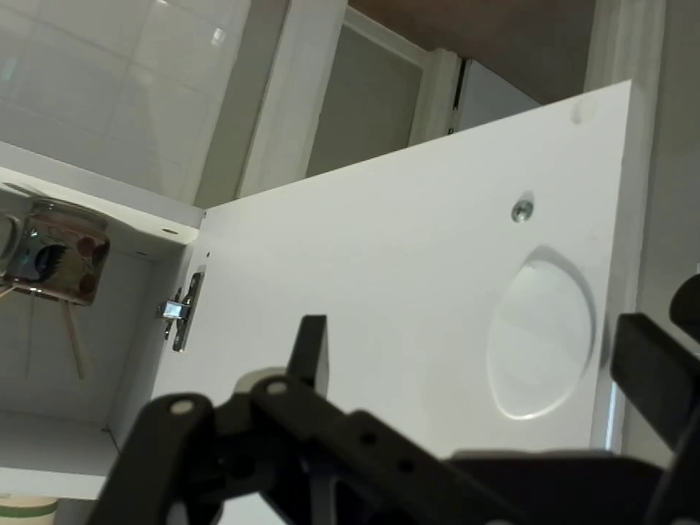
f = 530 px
Identify whichever of the mug @ 59,251 and the spot at 362,418 lies farther from the camera. The mug @ 59,251.
Please report the distance between the lens and the door hinge @ 183,309. (Unit: centimetres) Round it. 46 centimetres.
distance from camera to the spot at 607,50, in centimetres? Round it. 150 centimetres.
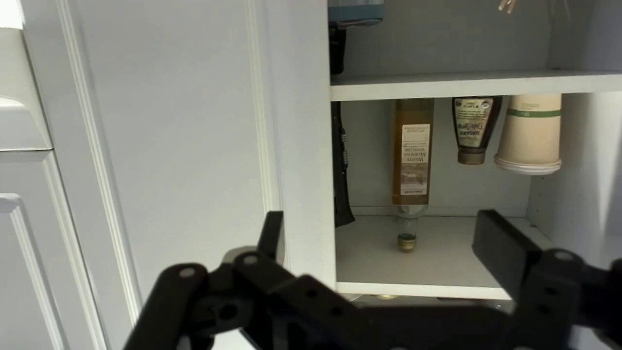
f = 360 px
Identify whichever of the spot at 146,171 and the tall amber bottle @ 414,156 lies farther from the camera. The tall amber bottle @ 414,156.
Please report the distance between the lens and the spot at 437,149. (Unit: centimetres) Round it. 69 centimetres.
distance from camera to the spot at 317,223, in centimetres? Round it. 46 centimetres.
